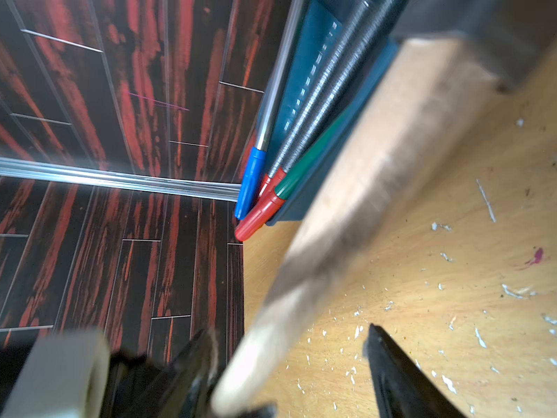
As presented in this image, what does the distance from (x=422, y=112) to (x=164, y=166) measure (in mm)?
880

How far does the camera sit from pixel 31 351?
0.303 feet

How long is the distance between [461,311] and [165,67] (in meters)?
0.621

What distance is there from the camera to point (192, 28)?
0.447 metres

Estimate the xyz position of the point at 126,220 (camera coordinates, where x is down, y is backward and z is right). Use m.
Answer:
(0.037, -0.821, -0.524)

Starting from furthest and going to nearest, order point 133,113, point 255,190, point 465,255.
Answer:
point 133,113, point 255,190, point 465,255

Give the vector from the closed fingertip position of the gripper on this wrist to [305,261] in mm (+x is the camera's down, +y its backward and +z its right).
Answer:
(-29, -2, 9)

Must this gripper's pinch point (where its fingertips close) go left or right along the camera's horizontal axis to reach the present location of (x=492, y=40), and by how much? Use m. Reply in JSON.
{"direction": "right", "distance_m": 0.046}

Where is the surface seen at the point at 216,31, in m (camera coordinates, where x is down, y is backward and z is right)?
(-0.324, -0.457, -0.122)

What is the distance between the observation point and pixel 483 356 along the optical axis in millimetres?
159

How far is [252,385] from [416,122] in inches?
5.93

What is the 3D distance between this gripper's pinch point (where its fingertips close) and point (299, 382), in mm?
372

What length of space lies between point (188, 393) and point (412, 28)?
0.126 metres

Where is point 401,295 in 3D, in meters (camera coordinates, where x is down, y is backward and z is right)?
(0.078, -0.223, 0.119)

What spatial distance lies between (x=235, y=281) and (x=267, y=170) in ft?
1.953

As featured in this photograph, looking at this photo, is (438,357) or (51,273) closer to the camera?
(438,357)

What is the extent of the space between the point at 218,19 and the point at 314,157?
36.4 cm

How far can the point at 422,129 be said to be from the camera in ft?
0.214

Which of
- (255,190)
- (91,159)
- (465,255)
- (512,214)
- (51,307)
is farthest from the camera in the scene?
(91,159)

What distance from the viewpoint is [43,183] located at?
2.538 ft

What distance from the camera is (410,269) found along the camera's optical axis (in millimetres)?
217

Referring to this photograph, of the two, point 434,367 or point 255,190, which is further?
point 255,190

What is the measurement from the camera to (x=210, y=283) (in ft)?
2.730

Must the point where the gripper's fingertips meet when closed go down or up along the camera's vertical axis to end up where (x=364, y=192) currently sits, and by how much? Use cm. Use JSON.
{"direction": "up", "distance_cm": 5.5}

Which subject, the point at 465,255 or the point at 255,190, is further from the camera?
the point at 255,190

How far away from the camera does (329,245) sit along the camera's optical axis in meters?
0.089

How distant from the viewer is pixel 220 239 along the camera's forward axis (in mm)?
908
